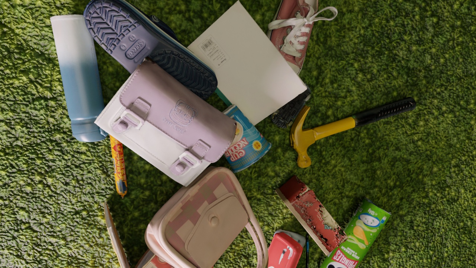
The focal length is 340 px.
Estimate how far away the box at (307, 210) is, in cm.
74.2
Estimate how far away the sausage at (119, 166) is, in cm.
66.7
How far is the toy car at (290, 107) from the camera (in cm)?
71.7
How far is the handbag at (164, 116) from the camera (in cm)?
59.1
